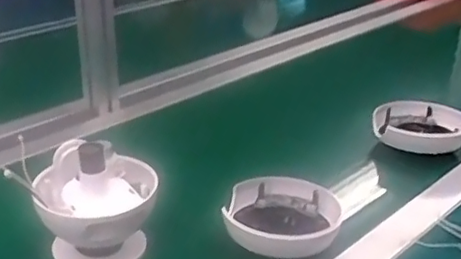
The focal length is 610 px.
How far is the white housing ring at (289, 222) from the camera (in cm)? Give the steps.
Opposite edges: (222, 215), (342, 215)
Actual span ≈ 12.3 cm
Span in the image = 342 - 222 = 120 px
Depth = focal length · actual span / span in the image = 610 · 12.3 / 120 = 62.5 cm
